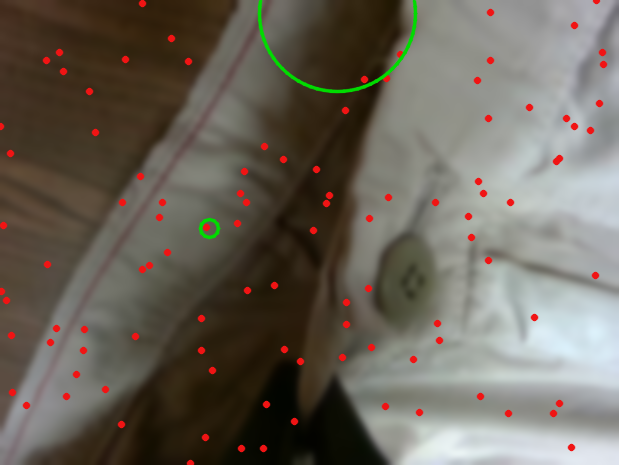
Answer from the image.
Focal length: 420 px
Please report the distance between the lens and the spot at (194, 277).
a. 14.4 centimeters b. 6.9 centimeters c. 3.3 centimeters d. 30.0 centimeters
a. 14.4 centimeters
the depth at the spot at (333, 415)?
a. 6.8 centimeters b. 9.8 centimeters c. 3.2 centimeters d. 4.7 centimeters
a. 6.8 centimeters
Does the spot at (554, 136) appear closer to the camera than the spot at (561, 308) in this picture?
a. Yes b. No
a. Yes
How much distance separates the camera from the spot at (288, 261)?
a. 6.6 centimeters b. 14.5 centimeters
b. 14.5 centimeters
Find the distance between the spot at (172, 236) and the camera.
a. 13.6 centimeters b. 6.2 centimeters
a. 13.6 centimeters
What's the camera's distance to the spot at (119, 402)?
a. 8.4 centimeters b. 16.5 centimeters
b. 16.5 centimeters
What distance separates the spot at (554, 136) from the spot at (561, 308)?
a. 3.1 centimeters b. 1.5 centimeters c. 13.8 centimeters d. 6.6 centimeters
d. 6.6 centimeters
